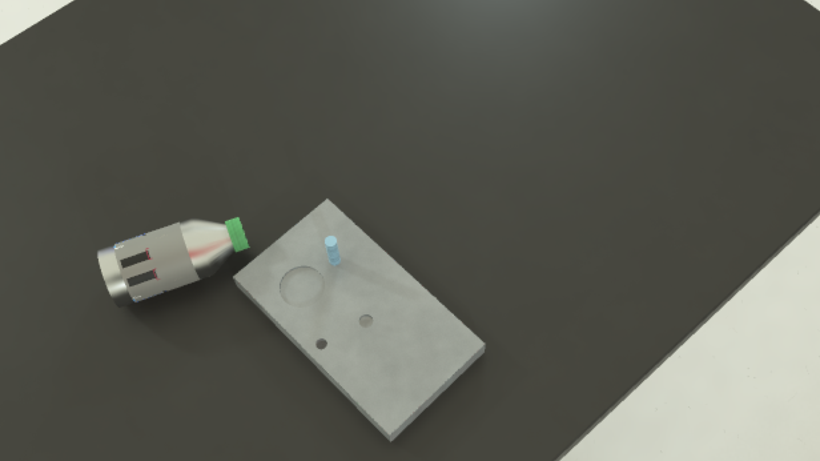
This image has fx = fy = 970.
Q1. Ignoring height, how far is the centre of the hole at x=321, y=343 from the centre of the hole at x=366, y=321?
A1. Around 4.4cm.

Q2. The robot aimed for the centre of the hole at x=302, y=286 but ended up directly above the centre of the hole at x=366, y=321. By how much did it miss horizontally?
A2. Around 6.8cm.

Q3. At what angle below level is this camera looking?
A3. Around 62 degrees.

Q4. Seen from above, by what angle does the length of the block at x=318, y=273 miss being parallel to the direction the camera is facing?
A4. Around 41 degrees.

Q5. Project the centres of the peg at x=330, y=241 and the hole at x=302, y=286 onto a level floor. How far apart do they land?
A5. Around 3.9cm.

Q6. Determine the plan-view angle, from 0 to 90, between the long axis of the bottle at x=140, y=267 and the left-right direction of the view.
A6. Around 21 degrees.

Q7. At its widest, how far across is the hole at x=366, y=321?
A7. Around 1.3cm.

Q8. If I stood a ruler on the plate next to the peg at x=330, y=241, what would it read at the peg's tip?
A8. Around 3.8cm.

